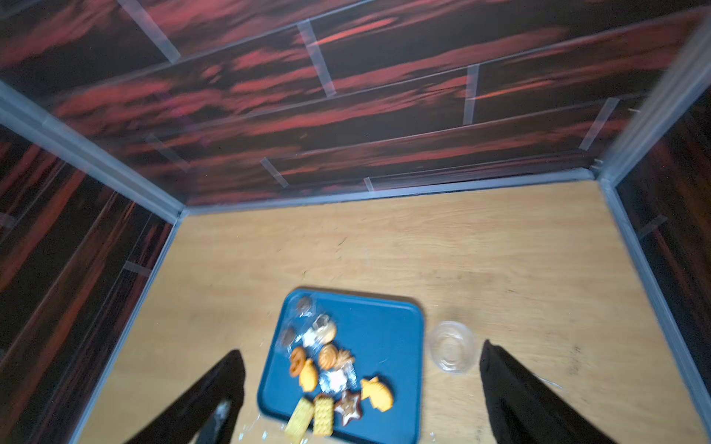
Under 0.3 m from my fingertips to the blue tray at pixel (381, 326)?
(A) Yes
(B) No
(B) No

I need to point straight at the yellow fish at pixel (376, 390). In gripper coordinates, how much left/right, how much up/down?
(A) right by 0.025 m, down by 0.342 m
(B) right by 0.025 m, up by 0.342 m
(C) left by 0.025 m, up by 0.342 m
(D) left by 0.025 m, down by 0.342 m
(A) right by 0.025 m, down by 0.342 m

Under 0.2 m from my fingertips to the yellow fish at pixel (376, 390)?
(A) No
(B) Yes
(A) No

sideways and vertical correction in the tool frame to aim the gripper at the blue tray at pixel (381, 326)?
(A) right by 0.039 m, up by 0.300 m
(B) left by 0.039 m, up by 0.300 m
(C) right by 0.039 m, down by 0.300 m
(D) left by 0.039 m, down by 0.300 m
(C) right by 0.039 m, down by 0.300 m

